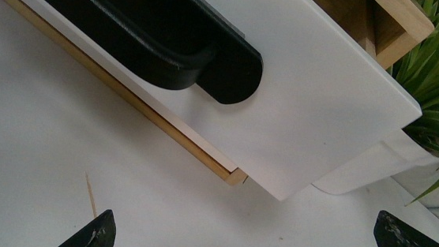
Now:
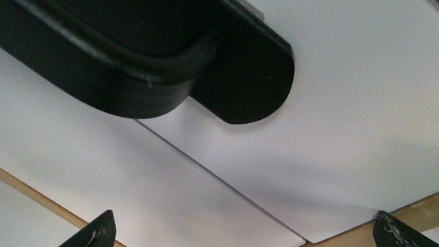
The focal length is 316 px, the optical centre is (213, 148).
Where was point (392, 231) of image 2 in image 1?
on the gripper
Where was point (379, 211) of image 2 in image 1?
on the gripper
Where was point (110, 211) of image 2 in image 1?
on the gripper
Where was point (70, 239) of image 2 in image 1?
on the gripper
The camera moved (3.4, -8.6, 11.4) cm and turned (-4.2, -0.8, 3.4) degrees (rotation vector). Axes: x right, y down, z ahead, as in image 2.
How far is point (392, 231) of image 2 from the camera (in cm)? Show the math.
Match in image 1: it moves with the camera, so can't triangulate
Estimated depth: about 9.0 cm
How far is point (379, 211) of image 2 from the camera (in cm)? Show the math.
Match in image 1: it moves with the camera, so can't triangulate
Estimated depth: about 9.7 cm
